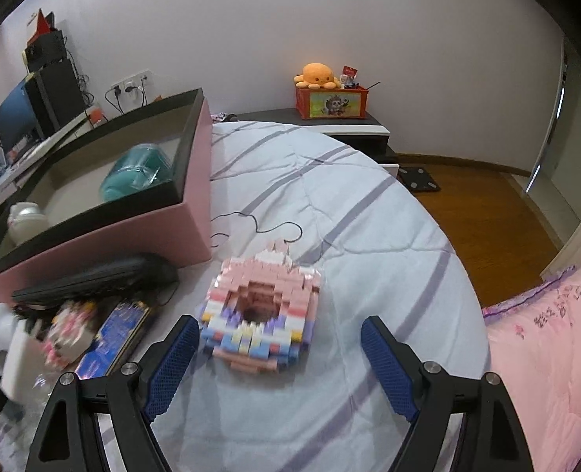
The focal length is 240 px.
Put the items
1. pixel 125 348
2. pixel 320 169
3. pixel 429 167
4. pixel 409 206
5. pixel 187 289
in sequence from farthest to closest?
pixel 429 167
pixel 320 169
pixel 409 206
pixel 187 289
pixel 125 348

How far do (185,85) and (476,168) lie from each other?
2247mm

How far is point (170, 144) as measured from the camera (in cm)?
25.8

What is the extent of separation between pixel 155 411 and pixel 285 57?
4.392 feet

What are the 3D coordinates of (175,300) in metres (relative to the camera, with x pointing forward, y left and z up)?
(0.123, 0.066, -0.036)

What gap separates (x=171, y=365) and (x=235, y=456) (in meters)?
0.050

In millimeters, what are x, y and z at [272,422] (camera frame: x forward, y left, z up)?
(80, 7, -78)

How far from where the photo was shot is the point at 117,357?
0.090 meters

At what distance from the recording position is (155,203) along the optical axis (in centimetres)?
10.5

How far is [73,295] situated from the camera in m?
0.093

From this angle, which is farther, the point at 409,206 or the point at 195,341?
the point at 409,206

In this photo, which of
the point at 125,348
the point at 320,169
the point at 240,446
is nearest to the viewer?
the point at 240,446

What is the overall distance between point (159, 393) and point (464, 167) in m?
2.244

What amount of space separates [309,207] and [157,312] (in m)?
0.118

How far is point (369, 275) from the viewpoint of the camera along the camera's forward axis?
0.129 meters

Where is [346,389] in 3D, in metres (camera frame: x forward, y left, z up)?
(0.089, -0.026, -0.067)

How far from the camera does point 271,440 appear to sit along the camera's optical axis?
2.92 inches

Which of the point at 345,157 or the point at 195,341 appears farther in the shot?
the point at 345,157

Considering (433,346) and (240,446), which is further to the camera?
(433,346)

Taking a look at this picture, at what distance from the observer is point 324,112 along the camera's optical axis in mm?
1035

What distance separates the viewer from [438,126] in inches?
52.55

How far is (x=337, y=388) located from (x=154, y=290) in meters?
0.109

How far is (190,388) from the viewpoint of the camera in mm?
90
